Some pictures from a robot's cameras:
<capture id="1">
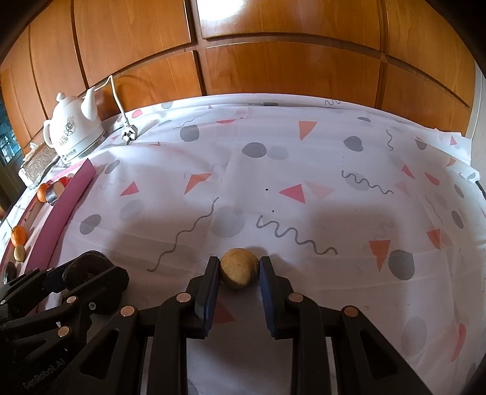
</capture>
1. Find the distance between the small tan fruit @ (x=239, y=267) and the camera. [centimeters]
10.7 centimetres.
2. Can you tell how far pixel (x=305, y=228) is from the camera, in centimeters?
14.0 centimetres.
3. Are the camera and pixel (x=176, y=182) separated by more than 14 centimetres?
Yes.
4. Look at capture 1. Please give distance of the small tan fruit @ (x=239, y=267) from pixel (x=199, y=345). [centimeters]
5.5 centimetres.
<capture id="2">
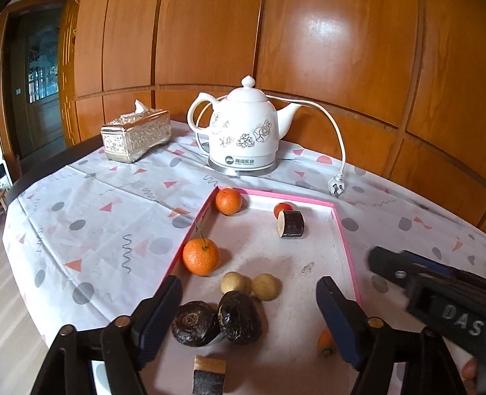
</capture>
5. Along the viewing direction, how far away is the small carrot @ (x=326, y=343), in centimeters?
14.1 centimetres.
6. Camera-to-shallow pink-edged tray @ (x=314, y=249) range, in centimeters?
26.1 centimetres.
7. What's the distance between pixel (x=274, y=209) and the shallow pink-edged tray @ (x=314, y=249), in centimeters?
8.2 centimetres.
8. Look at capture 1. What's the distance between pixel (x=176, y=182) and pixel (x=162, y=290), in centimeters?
11.8 centimetres.
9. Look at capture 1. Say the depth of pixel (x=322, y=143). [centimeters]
21.5 centimetres.
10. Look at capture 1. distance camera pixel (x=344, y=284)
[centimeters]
10.5 centimetres.
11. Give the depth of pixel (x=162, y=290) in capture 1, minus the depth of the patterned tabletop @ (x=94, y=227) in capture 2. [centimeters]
-15.4 centimetres.
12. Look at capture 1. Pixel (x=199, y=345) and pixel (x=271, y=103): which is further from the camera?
Pixel (x=271, y=103).
